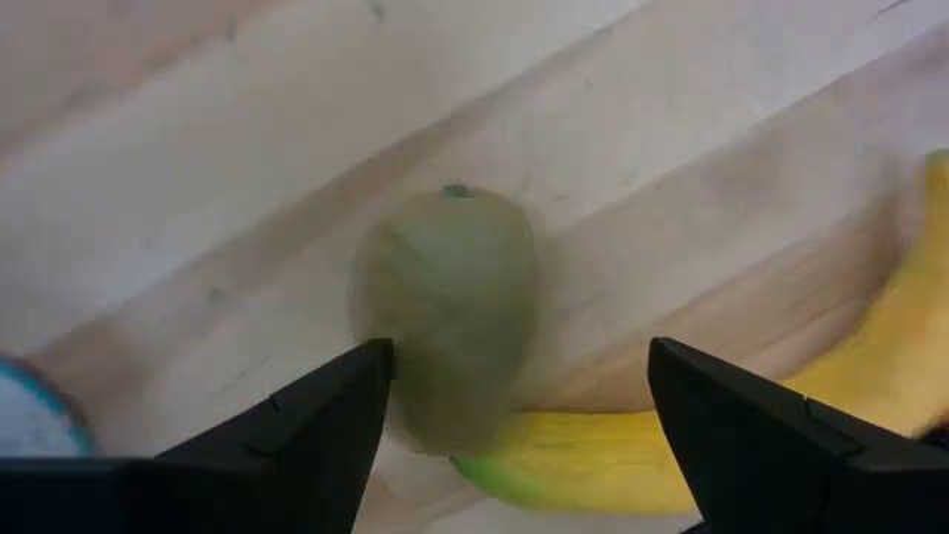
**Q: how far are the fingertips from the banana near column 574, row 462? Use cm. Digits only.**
5.3

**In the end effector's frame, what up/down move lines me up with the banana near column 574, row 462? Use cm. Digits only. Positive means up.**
-4.6

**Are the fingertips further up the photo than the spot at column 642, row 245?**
no

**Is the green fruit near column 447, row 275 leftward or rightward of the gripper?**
left

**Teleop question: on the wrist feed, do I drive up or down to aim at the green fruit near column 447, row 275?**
up

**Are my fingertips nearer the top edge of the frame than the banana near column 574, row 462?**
yes

